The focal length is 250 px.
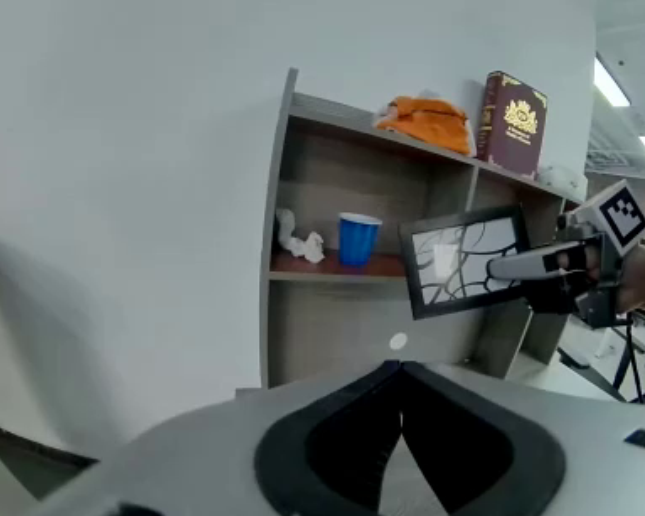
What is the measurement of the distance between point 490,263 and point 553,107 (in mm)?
693

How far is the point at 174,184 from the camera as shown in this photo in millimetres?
427

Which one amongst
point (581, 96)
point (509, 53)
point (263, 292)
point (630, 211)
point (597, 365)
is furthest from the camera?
point (597, 365)

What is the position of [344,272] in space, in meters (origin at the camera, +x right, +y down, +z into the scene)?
(0.033, 0.022, 0.392)

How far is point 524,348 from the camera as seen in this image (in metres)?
0.721

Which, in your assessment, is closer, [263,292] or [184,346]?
[263,292]

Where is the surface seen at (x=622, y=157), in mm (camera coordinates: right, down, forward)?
(5535, -1890, 2432)

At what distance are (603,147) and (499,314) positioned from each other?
5561 mm

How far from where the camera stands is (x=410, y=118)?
35.3 cm

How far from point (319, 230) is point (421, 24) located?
481 mm

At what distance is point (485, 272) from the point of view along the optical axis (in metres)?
0.249

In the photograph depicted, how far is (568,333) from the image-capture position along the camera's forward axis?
202.7 cm

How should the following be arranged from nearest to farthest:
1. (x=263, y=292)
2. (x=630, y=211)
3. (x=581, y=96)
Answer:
(x=630, y=211), (x=263, y=292), (x=581, y=96)

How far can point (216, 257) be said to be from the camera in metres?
0.477

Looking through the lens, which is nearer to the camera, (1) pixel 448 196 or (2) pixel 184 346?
(1) pixel 448 196

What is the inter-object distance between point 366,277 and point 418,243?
0.427 feet

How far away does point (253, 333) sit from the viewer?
1.761 feet

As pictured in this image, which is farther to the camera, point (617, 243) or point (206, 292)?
point (206, 292)

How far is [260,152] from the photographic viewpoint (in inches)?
16.95

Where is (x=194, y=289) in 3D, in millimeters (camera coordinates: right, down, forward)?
(-244, 60, 489)

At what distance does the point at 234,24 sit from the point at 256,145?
223mm

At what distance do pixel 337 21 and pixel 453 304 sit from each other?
51.8 centimetres

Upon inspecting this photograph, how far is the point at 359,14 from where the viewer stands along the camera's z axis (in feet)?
1.183
